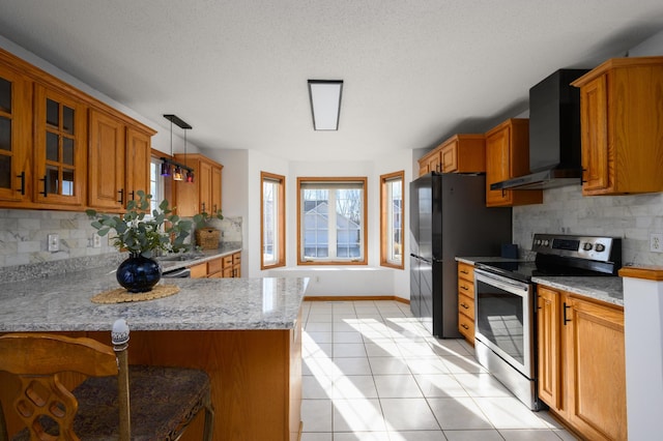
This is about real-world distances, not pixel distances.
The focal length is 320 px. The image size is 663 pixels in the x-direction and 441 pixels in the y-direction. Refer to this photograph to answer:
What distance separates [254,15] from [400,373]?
2744mm

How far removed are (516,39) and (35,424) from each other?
107 inches

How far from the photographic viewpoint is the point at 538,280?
82.7 inches

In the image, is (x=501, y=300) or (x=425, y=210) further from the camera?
(x=425, y=210)

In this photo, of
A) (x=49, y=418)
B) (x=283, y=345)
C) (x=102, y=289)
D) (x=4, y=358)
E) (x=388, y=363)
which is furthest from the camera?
(x=388, y=363)

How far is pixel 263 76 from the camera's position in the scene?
2.42 m

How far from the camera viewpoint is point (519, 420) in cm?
205

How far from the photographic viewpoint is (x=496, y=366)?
2.56m

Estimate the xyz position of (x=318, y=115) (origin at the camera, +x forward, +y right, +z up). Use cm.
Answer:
(323, -13, 105)

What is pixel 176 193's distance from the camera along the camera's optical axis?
13.2 feet

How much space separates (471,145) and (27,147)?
3568 millimetres

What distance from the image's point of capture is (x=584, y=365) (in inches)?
69.9

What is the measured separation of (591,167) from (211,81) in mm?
2727

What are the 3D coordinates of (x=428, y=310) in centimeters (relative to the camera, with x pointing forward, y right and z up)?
(362, 109, -101)

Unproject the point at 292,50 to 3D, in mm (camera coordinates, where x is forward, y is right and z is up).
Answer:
(2070, -249, 1093)

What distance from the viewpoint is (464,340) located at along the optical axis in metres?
3.41

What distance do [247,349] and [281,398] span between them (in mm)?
248

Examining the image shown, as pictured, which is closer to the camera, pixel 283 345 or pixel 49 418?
pixel 49 418

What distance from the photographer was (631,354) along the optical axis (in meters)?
1.42

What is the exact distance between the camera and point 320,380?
258cm

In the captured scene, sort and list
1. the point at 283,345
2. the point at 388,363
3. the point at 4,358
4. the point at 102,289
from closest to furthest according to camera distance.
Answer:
the point at 4,358 < the point at 283,345 < the point at 102,289 < the point at 388,363

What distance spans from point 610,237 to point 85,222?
3.87 metres

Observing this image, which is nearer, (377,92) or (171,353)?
(171,353)
